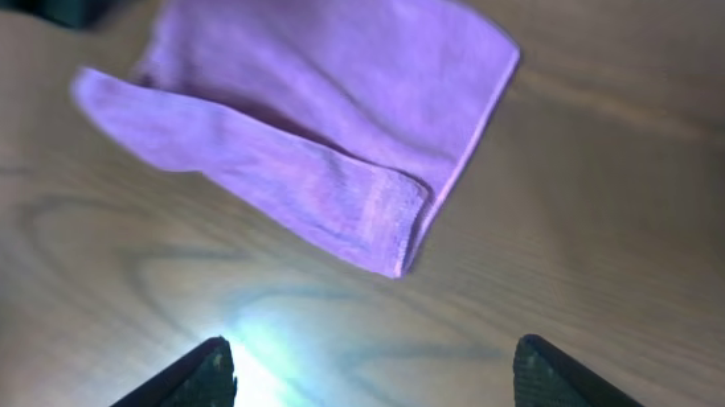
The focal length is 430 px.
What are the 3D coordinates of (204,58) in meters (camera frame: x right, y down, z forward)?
(-0.134, -0.122, 0.366)

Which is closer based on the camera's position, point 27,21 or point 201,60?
point 201,60

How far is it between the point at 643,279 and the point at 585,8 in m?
0.203

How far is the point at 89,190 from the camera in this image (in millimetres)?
361

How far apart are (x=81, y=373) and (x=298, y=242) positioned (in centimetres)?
20.0

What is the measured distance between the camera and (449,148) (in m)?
0.316

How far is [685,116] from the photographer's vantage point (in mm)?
295

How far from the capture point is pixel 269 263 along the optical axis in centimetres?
32.3

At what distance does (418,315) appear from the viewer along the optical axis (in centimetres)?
29.8

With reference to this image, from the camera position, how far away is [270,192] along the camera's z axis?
32.9cm

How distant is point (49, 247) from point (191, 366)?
1.190 feet

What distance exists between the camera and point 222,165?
32.9cm

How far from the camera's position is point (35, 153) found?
0.377 meters

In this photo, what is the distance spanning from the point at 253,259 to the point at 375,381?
0.126m

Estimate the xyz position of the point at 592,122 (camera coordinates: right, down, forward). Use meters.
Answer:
(0.164, -0.058, 0.305)

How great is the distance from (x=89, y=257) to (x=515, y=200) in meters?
0.338

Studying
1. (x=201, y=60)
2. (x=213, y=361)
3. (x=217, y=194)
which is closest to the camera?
(x=213, y=361)

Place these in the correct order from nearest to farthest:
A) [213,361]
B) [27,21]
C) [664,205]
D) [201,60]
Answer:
[213,361]
[664,205]
[201,60]
[27,21]

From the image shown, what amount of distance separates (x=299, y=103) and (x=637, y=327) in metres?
0.287

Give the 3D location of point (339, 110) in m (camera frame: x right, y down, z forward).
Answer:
(-0.018, -0.072, 0.334)

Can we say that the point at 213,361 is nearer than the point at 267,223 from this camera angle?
Yes

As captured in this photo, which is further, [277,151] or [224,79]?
[224,79]

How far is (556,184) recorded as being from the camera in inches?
11.83
